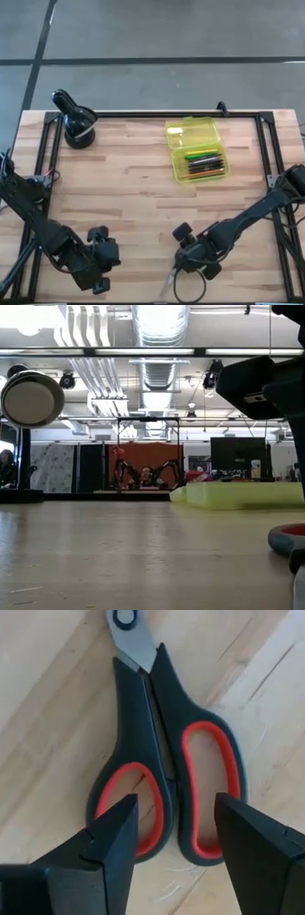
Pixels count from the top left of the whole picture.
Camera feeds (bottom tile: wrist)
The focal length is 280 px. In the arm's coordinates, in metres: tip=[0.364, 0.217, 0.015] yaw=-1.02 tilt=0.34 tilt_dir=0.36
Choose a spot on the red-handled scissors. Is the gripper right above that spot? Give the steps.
Red-handled scissors: at (137, 733)
Where the gripper would land: (177, 800)
Gap right in the picture ~ -0.019 m
Gap up in the picture ~ 0.030 m
Picture right, in the arm's axes = (cos(yaw), sin(yaw)) = (cos(-1.02), sin(-1.02)) = (0.523, -0.852)
Picture up, in the arm's axes = (-sin(yaw), cos(yaw)) = (0.852, 0.523)
Move = gap right * picture right + gap up * picture up = -0.019 * (0.523, -0.852) + 0.030 * (0.852, 0.523) = (0.016, 0.032) m
Target = tip + move = (0.364, 0.217) + (0.016, 0.032) = (0.380, 0.249) m
Length of the move = sqrt(0.016**2 + 0.032**2) = 0.036 m
Lined up (within 0.02 m)? 0.036 >= 0.02, so no
